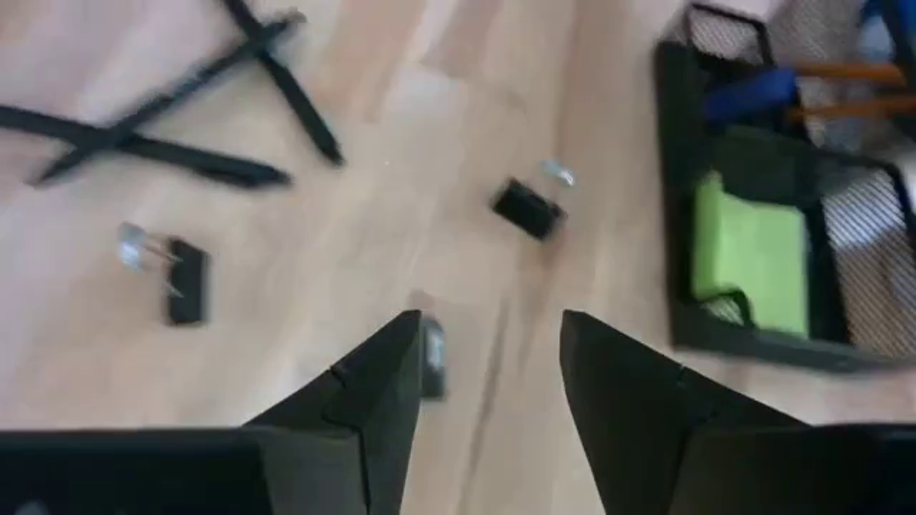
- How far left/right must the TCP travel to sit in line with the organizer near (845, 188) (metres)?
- 0.203 m right.
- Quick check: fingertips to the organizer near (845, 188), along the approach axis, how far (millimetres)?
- 153 mm.
